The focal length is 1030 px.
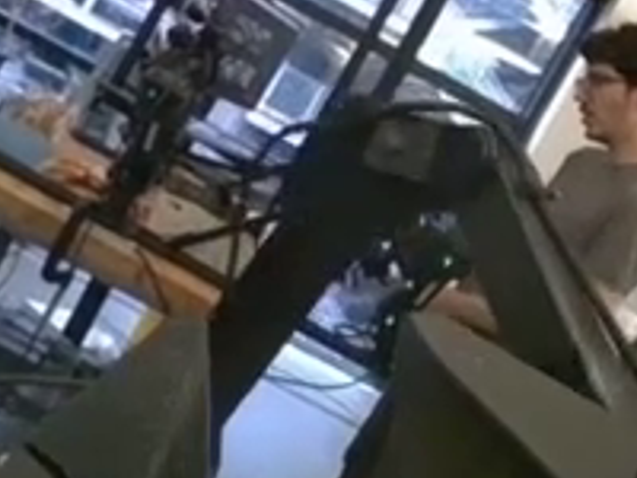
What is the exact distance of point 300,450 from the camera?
3.682 m

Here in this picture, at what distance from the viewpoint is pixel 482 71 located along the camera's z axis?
4747mm

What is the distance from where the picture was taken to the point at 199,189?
7.295ft

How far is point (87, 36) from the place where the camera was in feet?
14.308

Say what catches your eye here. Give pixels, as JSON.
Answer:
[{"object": "person", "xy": [597, 240]}]

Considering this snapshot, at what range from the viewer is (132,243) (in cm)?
188.9

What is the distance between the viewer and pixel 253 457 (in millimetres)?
3425

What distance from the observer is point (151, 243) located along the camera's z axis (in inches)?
75.33

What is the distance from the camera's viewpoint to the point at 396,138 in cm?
59.0

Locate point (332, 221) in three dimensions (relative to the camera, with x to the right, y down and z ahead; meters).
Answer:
(0.007, -0.011, 0.623)
